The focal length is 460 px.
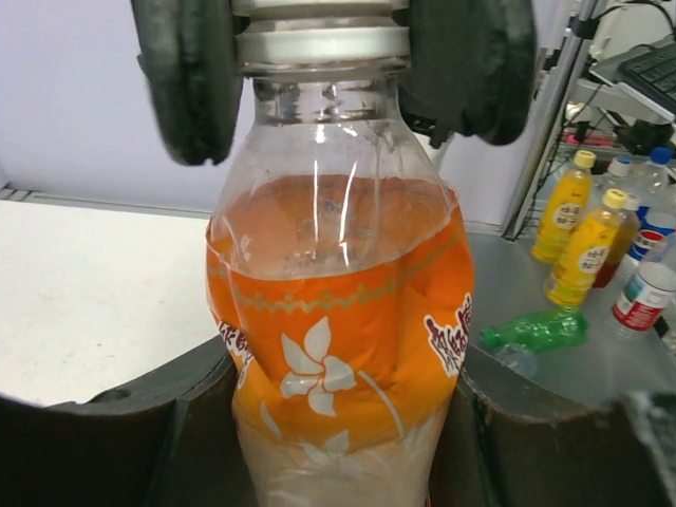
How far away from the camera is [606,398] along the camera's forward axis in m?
0.62

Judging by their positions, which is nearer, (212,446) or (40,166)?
(212,446)

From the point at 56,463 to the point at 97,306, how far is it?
29.76 inches

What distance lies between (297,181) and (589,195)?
2.622 ft

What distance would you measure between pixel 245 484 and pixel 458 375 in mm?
55

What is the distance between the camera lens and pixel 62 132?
2.952 ft

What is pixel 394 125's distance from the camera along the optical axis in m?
0.08

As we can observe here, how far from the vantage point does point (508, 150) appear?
83.7cm

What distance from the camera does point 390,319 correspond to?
72 millimetres

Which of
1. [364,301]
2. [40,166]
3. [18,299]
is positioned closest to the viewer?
[364,301]

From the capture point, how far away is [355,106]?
0.247 ft

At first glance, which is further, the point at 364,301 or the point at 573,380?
the point at 573,380

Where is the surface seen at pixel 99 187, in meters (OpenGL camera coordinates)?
(-0.491, 0.136, -0.972)

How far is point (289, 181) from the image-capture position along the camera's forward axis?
2.96 inches

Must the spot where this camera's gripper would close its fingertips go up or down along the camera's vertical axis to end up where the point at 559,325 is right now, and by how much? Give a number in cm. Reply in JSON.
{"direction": "down", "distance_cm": 9.3}

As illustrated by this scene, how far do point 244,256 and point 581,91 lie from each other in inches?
32.24

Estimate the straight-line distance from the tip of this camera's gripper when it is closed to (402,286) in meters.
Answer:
0.08

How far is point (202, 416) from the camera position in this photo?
0.08 meters

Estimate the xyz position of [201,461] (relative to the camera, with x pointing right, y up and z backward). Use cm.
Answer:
(-2.3, -3.5, -7.8)

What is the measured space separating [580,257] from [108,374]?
723mm

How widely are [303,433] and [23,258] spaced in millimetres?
886

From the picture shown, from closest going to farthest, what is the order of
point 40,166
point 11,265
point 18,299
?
point 18,299, point 11,265, point 40,166

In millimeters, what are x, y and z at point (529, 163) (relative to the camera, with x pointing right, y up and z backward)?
(354, 166, -821)

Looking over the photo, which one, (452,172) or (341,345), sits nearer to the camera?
(341,345)

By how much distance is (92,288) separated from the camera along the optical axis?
74.8 cm

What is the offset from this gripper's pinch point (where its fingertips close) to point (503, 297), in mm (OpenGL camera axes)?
(285, -58, -632)

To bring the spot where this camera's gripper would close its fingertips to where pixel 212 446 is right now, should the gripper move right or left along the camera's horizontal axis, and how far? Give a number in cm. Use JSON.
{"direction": "left", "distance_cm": 2.7}
